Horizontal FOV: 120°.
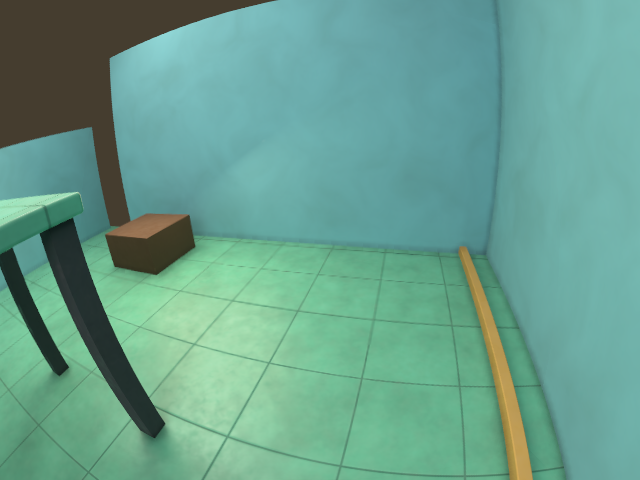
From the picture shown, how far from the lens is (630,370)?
0.396 metres

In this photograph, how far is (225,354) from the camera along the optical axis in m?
1.146

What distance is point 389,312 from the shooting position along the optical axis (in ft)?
4.511

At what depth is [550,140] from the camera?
0.917m

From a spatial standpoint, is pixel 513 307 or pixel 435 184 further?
pixel 435 184

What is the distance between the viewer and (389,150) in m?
1.769

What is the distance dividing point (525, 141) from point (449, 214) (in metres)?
0.732

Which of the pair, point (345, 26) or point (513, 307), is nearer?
point (513, 307)

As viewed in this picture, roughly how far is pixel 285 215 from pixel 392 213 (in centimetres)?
73.7

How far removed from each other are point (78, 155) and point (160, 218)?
136.0 centimetres

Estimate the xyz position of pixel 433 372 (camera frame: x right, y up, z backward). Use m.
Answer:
(0.421, -0.491, -1.005)

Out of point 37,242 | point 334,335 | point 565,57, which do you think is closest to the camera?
point 565,57

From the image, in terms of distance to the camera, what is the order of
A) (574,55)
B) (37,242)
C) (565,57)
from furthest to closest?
(37,242) > (565,57) > (574,55)

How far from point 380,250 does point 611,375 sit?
160.0 centimetres

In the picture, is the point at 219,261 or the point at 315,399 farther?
the point at 219,261

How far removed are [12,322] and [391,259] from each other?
2.536 m

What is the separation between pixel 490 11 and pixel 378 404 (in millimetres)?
2095

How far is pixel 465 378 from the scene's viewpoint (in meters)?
0.953

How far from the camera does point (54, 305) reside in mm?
1401

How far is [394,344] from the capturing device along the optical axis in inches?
46.09

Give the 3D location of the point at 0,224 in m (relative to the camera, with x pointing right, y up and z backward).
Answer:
(-0.585, 0.028, -0.337)

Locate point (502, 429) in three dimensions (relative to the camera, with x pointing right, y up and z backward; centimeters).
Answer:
(58.3, -60.5, -71.9)

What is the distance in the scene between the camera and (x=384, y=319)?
1.329 meters
